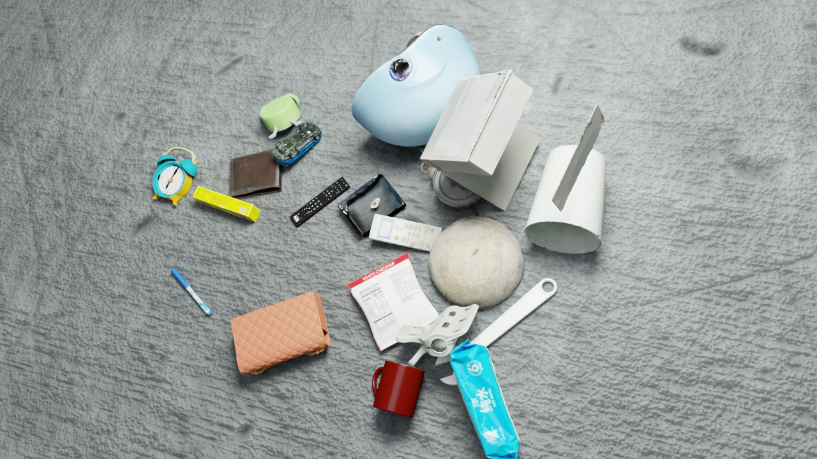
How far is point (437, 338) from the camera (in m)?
0.99
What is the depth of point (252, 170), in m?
1.26
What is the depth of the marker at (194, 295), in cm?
122.4
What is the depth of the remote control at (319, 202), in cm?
122.7
